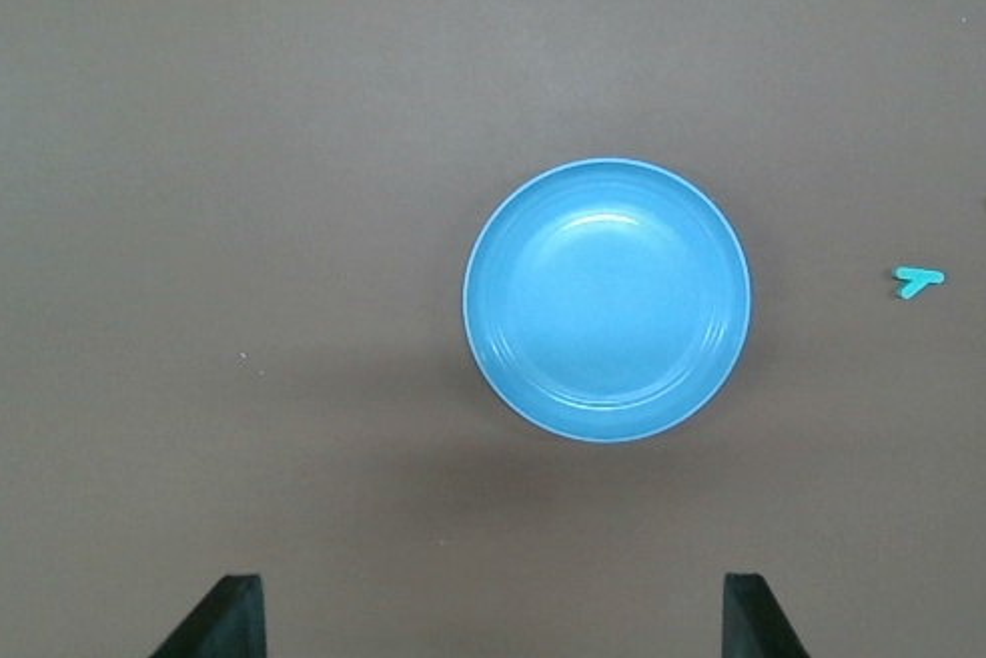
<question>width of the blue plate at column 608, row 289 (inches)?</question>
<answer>~7.8 in.</answer>
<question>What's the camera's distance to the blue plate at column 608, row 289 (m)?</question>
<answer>~0.552 m.</answer>
